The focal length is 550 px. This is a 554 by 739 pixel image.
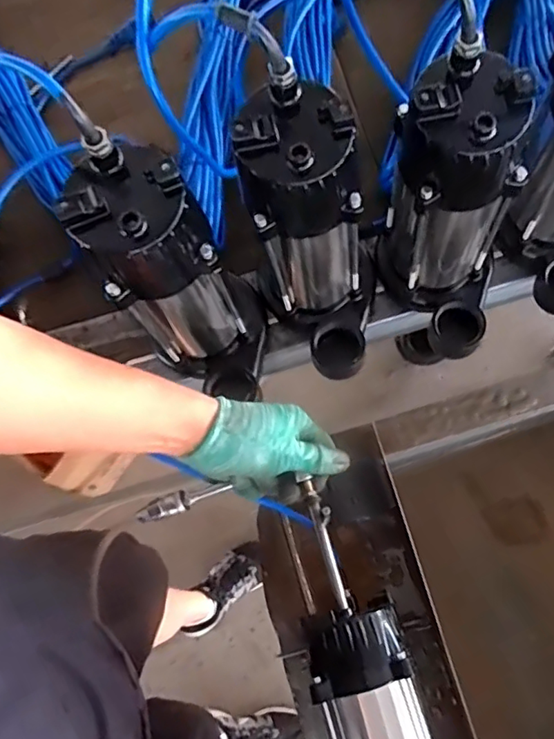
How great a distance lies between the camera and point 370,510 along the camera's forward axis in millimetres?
532

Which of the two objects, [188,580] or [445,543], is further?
[188,580]

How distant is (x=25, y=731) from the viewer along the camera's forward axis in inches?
12.19

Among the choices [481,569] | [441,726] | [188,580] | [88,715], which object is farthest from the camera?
[188,580]

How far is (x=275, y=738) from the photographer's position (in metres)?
1.126

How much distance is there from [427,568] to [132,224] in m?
0.619

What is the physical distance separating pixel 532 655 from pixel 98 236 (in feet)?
2.286

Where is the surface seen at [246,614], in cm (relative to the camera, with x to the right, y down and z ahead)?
(-7.1, 60.7, 128.5)

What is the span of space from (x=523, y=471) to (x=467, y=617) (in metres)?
0.235

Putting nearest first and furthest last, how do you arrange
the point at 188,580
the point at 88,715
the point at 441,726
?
the point at 88,715 < the point at 441,726 < the point at 188,580

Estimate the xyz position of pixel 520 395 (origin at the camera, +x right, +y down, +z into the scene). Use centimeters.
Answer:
(26.7, 3.1, 57.3)

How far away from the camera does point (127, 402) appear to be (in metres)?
0.427

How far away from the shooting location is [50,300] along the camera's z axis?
664 millimetres

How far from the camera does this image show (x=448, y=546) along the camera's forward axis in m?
0.774

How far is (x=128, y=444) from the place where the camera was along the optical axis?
1.454 feet

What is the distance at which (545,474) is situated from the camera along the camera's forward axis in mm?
769

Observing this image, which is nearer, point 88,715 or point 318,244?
point 88,715

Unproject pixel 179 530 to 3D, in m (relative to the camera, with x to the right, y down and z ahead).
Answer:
(-0.243, 0.418, 1.385)

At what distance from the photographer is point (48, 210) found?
27.31 inches

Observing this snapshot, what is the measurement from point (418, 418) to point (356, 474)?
0.306 ft

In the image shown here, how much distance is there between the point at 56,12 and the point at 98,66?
0.162m

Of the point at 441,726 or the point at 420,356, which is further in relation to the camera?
the point at 420,356

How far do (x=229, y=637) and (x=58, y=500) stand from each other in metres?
0.521
